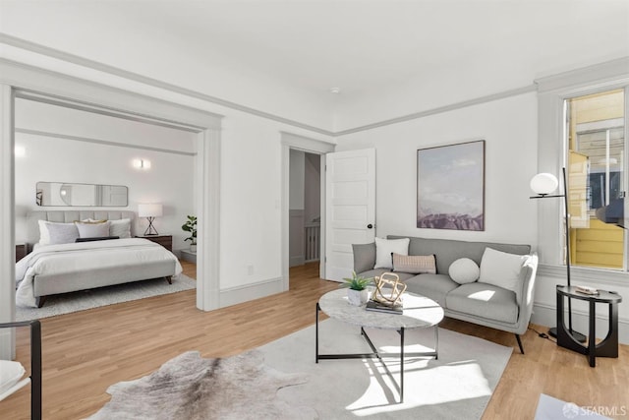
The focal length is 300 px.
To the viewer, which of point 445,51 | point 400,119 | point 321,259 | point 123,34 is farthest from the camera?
point 321,259

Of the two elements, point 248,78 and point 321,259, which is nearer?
point 248,78

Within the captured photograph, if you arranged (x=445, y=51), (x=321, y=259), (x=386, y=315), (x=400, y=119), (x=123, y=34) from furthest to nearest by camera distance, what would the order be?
(x=321, y=259), (x=400, y=119), (x=445, y=51), (x=123, y=34), (x=386, y=315)

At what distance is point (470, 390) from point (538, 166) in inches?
95.3

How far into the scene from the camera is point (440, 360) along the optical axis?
2.40m

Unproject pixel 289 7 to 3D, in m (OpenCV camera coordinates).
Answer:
(-0.23, -1.82, 2.69)

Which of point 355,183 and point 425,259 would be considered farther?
point 355,183

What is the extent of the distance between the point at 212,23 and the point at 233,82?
904mm

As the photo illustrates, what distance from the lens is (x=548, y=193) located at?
291 centimetres

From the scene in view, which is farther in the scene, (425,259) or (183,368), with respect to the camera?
(425,259)

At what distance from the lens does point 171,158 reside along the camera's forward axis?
23.2ft

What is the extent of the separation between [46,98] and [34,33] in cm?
50

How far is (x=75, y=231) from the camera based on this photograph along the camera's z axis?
17.8ft

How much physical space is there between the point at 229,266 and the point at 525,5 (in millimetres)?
4065

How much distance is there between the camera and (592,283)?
2.90 meters

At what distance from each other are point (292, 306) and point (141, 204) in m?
4.61

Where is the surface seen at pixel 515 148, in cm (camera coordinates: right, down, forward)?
(225, -69, 335)

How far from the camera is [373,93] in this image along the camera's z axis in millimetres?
4633

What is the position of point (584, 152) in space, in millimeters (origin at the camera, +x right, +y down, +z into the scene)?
(2709, -572, 3000)

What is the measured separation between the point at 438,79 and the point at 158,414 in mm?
4463

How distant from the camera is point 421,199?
412 centimetres

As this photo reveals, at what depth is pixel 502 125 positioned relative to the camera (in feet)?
11.3

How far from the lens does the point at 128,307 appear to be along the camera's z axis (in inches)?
147
